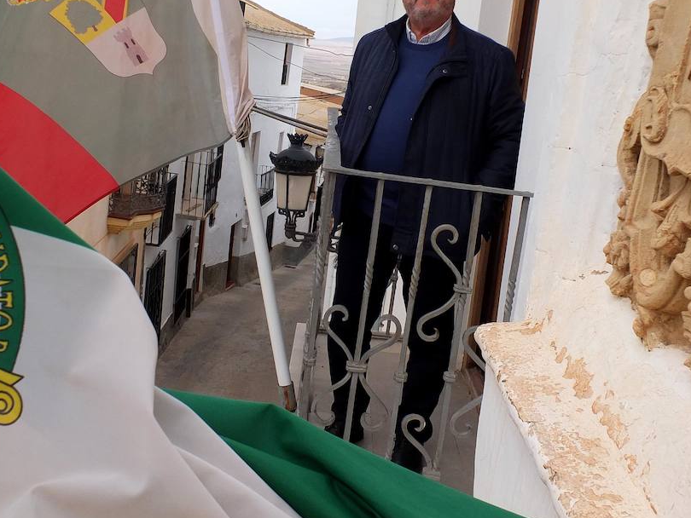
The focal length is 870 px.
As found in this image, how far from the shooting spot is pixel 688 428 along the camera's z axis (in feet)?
6.05

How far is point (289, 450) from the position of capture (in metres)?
1.43

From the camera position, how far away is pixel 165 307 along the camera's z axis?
701 inches

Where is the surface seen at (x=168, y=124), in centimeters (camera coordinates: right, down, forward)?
(-56, -42, 268)

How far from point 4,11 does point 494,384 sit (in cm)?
193

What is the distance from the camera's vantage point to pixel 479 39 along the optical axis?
3.29 meters

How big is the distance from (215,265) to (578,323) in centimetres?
2213

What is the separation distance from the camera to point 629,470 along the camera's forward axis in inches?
81.1

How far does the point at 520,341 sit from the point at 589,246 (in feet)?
1.31

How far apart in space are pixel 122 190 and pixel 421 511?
10.9 m

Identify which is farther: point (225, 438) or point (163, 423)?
point (225, 438)

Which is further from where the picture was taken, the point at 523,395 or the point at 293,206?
the point at 293,206

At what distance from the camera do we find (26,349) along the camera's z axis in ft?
3.66

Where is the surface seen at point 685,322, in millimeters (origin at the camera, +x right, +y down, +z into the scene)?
(731, 135, 1932)

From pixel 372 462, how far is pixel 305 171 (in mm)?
3960

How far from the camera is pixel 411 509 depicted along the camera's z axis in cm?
126

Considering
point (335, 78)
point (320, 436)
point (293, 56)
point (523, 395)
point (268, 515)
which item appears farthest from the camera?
point (335, 78)

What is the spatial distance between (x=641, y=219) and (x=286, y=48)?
25.1 meters

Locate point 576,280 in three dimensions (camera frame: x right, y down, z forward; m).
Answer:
(0.70, 0.06, 2.68)

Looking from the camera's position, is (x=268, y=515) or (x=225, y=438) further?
(x=225, y=438)

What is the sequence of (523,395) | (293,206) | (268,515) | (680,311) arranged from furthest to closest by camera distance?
(293,206) > (523,395) > (680,311) > (268,515)

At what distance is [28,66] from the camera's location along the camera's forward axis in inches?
99.1

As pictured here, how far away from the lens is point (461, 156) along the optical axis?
331cm
